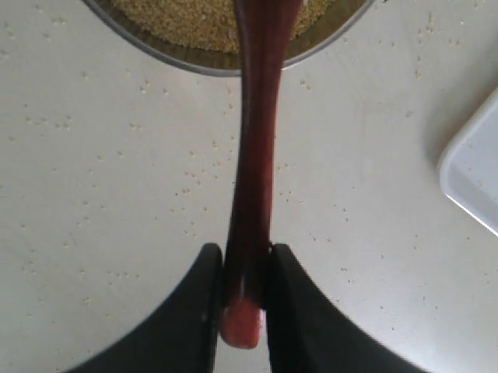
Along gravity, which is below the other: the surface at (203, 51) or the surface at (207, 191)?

The surface at (207, 191).

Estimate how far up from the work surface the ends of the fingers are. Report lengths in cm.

~12.8 centimetres.

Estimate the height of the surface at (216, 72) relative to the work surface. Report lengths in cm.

~6.7 centimetres.

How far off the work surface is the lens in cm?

~22.0 centimetres.

